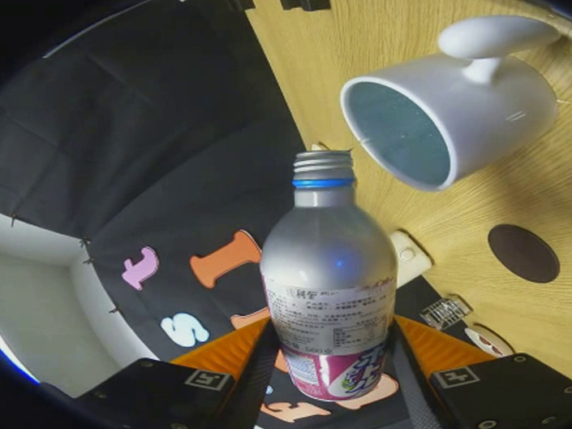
Looking at the picture, what's the actual width of the bottle, in inches?
~2.3 in.
In this picture, how far from the camera is the bottle, in inches?
~3.9 in.
